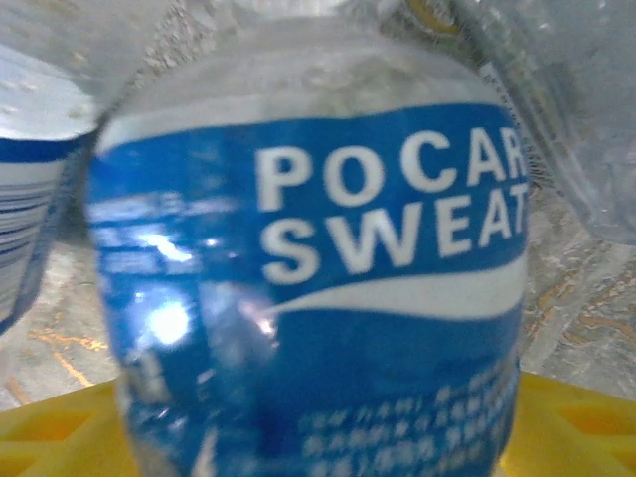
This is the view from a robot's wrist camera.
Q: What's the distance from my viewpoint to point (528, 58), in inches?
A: 3.6 in or so.
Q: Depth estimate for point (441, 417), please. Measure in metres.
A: About 0.053 m from the camera.
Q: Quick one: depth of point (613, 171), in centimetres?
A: Around 9.6 cm.
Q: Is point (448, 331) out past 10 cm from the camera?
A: no
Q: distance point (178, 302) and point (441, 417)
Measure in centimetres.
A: Somewhere around 3.9 cm.
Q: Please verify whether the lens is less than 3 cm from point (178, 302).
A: no
